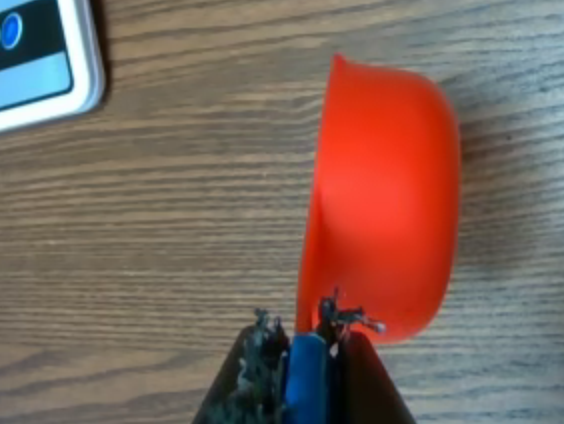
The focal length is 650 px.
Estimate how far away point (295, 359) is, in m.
0.078
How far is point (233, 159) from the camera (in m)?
0.244
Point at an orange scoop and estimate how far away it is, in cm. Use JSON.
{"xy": [381, 237], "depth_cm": 12.1}
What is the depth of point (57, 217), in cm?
28.1
